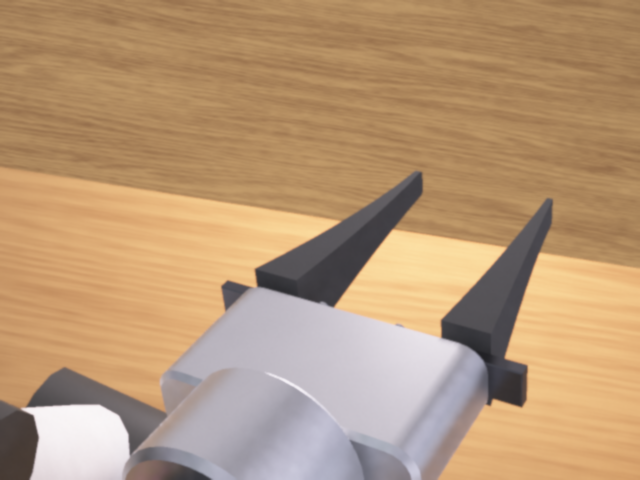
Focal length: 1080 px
**Question:** For this image, determine the depth of the spot at (252,298). [inches]
**Answer:** About 17.1 inches

**Question:** Could you estimate how far the spot at (625,463) is from the camera, in inches?
**Answer:** About 30.1 inches

**Question:** what depth is the spot at (258,349) at
[inches]
**Answer:** About 16.0 inches

